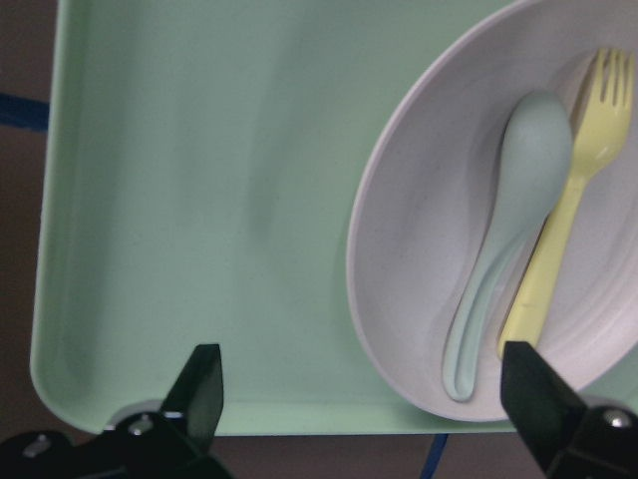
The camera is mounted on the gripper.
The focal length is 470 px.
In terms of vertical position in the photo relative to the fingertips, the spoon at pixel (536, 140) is further up.
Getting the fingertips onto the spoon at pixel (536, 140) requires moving 3 inches right, 3 inches up and 2 inches forward.
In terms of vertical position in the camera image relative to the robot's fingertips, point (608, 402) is further down.
